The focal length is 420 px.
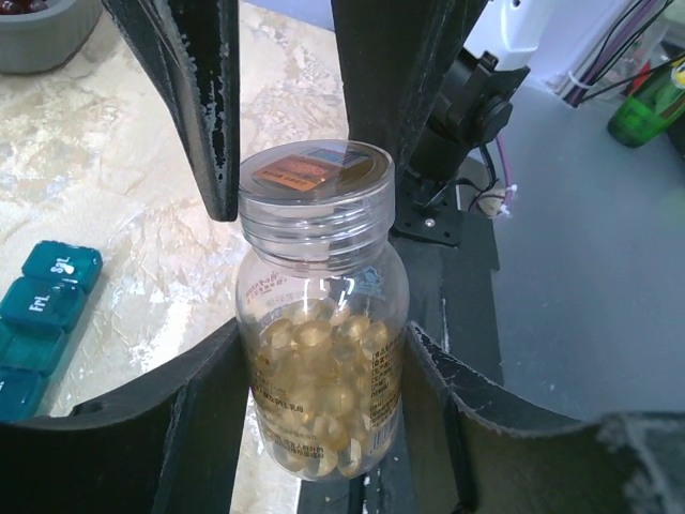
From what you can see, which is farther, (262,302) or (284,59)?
(284,59)

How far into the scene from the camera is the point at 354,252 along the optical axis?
0.330 feet

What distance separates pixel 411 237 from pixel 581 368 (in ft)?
0.62

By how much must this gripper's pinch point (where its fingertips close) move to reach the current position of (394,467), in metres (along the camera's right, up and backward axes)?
(0.038, -0.115, -0.130)

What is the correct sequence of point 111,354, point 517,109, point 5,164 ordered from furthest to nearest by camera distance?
point 517,109
point 5,164
point 111,354

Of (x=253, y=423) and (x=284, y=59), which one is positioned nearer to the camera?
(x=253, y=423)

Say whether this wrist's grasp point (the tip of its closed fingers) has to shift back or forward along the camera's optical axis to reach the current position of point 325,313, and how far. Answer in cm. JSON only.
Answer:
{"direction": "back", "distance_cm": 4.3}

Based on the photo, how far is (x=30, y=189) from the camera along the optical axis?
0.32m

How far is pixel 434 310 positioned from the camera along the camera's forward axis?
0.36m

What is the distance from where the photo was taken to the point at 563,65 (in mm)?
630

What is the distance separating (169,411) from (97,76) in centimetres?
44.0

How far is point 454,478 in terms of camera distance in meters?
0.07

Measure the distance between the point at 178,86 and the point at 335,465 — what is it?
11.1 centimetres

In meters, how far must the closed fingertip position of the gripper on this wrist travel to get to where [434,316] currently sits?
0.22

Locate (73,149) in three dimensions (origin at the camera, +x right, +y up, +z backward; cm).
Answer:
(-23.2, 9.3, -34.7)

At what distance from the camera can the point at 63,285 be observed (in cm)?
26.3

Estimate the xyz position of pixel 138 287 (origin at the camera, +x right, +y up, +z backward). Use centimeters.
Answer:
(-15.3, -2.0, -30.0)

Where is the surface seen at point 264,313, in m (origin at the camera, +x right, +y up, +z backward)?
(-0.022, -0.014, -0.109)

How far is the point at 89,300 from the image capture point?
285 millimetres

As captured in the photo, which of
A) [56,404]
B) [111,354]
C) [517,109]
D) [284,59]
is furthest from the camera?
[517,109]

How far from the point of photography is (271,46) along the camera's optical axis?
512 mm

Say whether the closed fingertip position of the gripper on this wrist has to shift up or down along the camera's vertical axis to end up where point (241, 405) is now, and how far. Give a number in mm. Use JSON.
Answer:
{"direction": "down", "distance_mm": 20}

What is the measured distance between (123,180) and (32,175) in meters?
0.06

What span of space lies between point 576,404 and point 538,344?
0.06 meters

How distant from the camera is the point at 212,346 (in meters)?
0.11

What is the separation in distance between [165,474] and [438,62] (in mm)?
100
